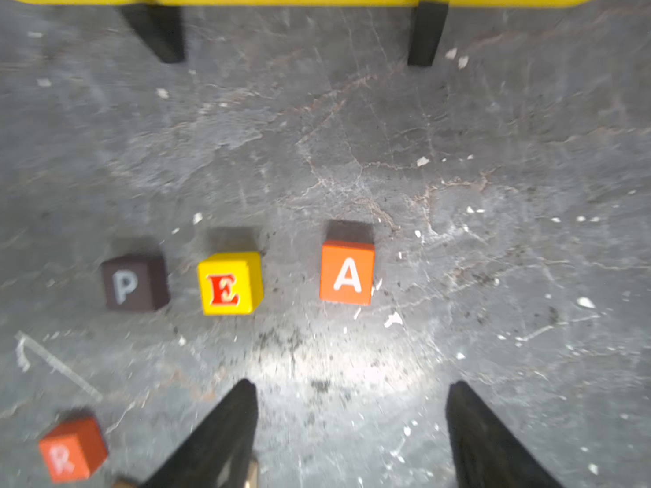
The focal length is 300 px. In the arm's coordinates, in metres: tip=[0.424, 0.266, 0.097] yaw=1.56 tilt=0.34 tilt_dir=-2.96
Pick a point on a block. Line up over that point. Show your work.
Block: pixel (346, 258)
Spot straight below the gripper: (367, 303)
Gap right in the image ≈ -0.011 m
Gap up in the image ≈ 0.024 m
Image right, in the arm's axes = (cos(yaw), sin(yaw)) = (cos(1.56), sin(1.56)) = (0.011, 1.000)
Image up, in the arm's axes = (-sin(yaw), cos(yaw)) = (-1.000, 0.011)
Move = gap right × image right + gap up × image up = -0.011 × (0.011, 1.000) + 0.024 × (-1.000, 0.011) = (-0.024, -0.011) m
Goal = tip + move = (0.424, 0.266) + (-0.024, -0.011) = (0.400, 0.255) m
Distance to move = √((-0.024)² + (-0.011)²) = 0.026 m
Lined up already (within 0.02 m)? 0.026 ≥ 0.02, so no
